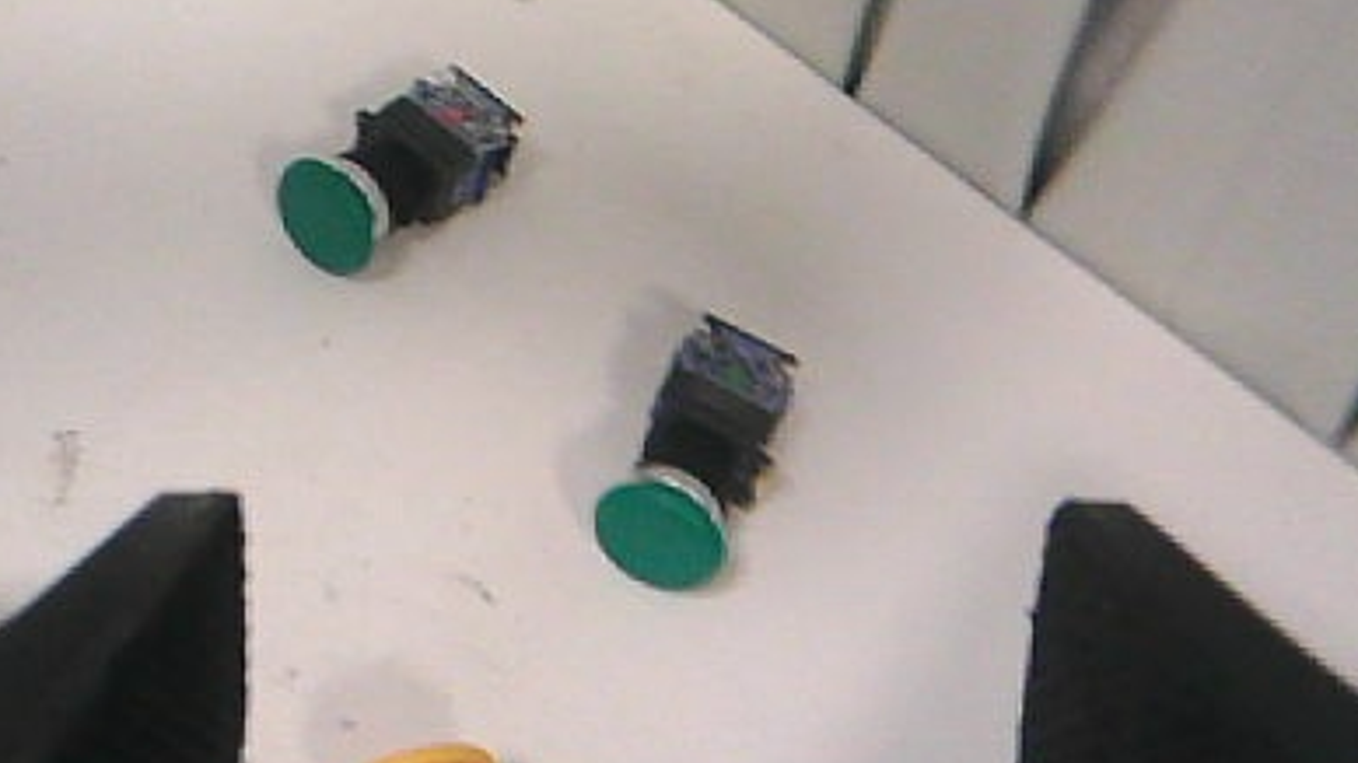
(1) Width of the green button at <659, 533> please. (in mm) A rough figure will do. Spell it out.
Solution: Thirty-eight millimetres
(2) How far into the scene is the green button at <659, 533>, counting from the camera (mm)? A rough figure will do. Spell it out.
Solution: Four hundred seventy-six millimetres
